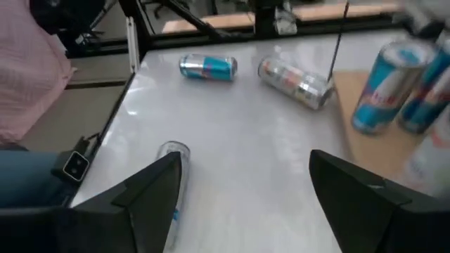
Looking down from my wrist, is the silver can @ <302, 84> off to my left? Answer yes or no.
no
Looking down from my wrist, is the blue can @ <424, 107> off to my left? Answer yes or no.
no
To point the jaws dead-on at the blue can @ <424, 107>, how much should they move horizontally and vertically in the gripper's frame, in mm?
right by 264 millimetres; down by 29 millimetres
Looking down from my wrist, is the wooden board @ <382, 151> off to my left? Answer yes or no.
no
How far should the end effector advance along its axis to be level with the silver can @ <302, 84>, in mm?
342 millimetres
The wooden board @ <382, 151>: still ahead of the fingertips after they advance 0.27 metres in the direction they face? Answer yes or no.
no
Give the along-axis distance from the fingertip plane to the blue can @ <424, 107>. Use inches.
7.9 inches
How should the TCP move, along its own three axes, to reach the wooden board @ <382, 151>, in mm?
right by 222 millimetres; down by 96 millimetres; forward by 201 millimetres
